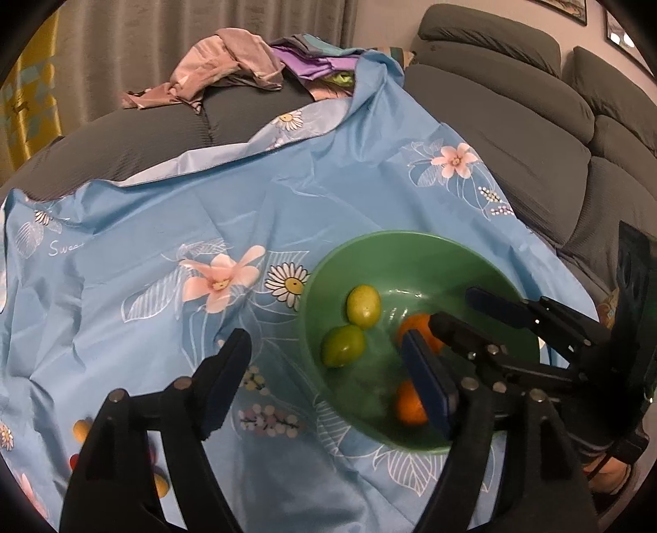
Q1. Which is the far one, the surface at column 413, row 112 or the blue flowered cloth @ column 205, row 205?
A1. surface at column 413, row 112

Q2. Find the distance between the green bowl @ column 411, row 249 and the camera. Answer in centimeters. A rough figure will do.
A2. 25

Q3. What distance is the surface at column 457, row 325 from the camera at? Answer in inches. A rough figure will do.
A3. 5

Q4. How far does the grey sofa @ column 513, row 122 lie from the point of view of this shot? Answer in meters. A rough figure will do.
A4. 0.48

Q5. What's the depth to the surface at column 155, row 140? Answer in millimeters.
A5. 362

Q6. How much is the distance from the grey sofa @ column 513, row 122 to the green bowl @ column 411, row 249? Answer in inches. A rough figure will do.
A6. 25

